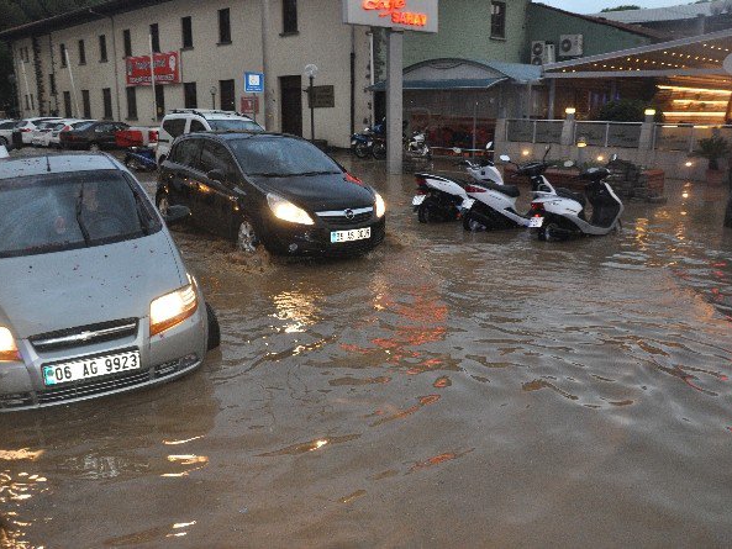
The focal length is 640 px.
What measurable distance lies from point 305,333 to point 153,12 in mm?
35798

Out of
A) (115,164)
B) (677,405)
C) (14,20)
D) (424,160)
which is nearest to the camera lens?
(677,405)

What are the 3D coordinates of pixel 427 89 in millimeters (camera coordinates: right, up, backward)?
(2152, 6457, -22205)

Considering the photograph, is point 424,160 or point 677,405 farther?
point 424,160

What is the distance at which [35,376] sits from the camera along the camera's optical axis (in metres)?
3.88

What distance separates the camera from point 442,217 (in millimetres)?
11103

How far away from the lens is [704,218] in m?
11.2

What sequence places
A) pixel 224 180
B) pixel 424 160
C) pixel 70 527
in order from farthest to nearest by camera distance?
1. pixel 424 160
2. pixel 224 180
3. pixel 70 527

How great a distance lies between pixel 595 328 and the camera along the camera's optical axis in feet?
18.9

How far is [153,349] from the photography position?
4.23 meters

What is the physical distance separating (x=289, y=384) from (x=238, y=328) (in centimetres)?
140

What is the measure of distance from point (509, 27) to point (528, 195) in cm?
1799

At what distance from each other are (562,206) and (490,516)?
22.3 ft

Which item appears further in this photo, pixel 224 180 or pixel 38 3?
pixel 38 3

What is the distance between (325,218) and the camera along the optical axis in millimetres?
7714

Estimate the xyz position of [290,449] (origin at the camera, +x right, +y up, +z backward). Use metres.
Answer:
(-0.46, -1.06, -3.85)

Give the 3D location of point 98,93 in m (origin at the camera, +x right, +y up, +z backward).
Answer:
(-17.94, 12.15, -42.61)

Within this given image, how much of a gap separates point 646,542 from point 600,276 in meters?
4.92

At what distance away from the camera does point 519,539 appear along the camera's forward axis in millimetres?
3012

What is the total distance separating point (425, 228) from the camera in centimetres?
1070

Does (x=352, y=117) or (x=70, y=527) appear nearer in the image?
(x=70, y=527)

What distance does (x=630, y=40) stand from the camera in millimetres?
27215

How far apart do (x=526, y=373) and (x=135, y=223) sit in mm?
3305
